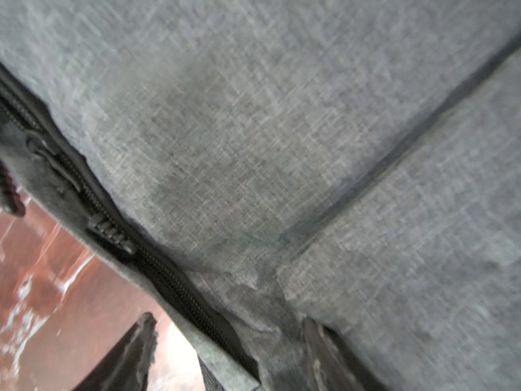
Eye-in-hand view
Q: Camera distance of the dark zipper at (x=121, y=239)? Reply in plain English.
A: Approximately 0.101 m.
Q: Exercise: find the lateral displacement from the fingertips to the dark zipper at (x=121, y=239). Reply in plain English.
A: 0.050 m to the left.
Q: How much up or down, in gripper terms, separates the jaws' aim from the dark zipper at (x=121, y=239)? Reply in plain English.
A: 0.026 m up relative to the gripper axis.
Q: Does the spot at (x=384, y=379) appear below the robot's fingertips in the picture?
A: Yes.
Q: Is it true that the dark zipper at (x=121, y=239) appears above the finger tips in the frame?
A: Yes.
